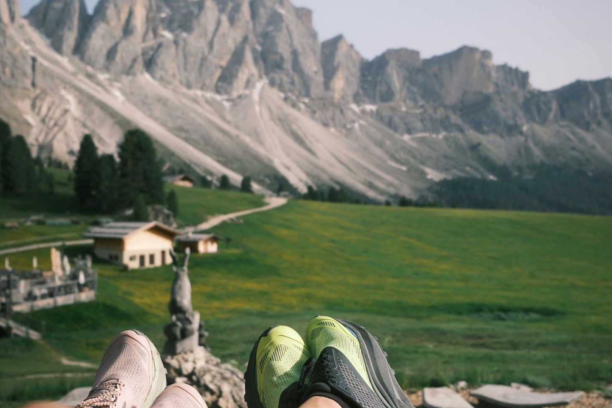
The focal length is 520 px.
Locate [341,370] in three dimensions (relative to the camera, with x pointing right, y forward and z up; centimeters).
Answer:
(17, 257, -82)

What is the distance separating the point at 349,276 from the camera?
42.2m

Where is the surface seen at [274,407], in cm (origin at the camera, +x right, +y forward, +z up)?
(-16, 277, -107)

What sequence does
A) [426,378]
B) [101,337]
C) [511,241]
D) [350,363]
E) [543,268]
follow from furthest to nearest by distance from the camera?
1. [511,241]
2. [543,268]
3. [101,337]
4. [426,378]
5. [350,363]

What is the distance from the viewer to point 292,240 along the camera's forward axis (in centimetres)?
5258

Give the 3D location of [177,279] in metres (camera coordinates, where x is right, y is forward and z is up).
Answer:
(-3.08, 12.56, -1.82)

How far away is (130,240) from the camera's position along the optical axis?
39337 millimetres

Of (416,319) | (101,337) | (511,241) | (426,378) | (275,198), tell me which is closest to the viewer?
(426,378)

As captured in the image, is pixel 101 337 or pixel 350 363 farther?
pixel 101 337

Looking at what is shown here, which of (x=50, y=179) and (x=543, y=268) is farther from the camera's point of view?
(x=50, y=179)

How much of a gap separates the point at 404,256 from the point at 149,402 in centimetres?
4939

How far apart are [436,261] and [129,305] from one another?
30.1m

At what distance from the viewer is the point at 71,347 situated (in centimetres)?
2148

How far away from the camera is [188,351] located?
37.6ft

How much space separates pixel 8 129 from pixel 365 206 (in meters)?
48.2

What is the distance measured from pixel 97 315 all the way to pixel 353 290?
699 inches

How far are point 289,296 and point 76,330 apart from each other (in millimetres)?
14034

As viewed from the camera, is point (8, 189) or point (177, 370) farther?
point (8, 189)

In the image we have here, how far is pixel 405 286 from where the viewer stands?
38.8 meters

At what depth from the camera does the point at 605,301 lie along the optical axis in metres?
33.3

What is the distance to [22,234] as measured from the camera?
1693 inches

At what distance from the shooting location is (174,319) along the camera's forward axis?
1199cm

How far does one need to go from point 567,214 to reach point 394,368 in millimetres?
70927
